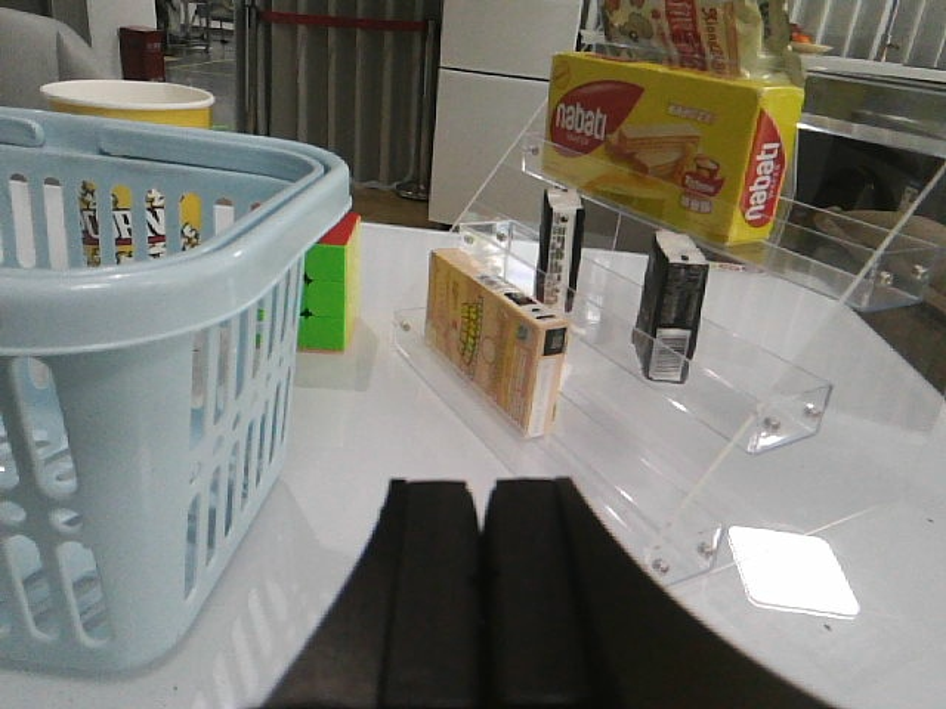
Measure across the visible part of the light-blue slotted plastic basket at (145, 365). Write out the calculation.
Physical span ≈ 25.2 cm
Opposite edges: (175, 129), (175, 643)
Apparent span = 643 - 129 = 514 px
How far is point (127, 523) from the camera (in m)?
0.253
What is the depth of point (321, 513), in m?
0.401
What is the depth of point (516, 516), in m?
0.105
